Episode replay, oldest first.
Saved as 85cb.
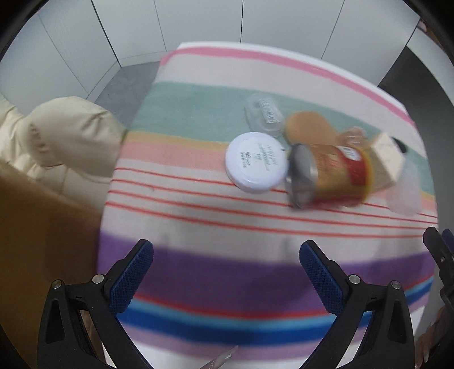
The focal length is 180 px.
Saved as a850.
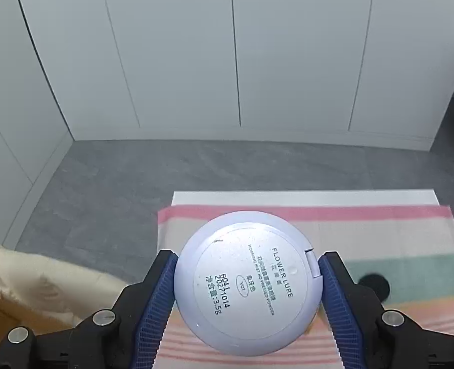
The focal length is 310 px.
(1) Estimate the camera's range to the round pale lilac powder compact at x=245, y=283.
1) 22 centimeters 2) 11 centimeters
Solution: 2
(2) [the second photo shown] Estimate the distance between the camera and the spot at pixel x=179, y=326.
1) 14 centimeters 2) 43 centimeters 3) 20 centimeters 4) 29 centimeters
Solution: 2
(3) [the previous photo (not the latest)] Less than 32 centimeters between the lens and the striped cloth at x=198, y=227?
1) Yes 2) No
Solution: 1
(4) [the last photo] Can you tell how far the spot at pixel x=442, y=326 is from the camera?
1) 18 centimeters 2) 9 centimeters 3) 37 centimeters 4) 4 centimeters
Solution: 3
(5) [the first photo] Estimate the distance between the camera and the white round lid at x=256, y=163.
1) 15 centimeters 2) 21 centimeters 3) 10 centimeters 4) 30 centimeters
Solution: 1
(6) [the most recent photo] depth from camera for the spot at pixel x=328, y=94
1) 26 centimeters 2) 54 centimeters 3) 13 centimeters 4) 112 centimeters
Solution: 4
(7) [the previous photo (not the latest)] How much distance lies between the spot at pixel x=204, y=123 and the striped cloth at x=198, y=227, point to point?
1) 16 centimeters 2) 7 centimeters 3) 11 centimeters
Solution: 3
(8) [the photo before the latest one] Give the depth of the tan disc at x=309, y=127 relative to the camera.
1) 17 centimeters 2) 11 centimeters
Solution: 1
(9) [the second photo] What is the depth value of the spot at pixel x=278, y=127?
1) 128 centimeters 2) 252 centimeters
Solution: 1
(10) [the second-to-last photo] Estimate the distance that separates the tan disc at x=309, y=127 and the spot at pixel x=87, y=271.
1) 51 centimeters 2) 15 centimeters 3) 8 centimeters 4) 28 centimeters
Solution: 4
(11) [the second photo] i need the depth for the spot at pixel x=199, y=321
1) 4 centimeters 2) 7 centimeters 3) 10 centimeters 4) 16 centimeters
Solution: 3
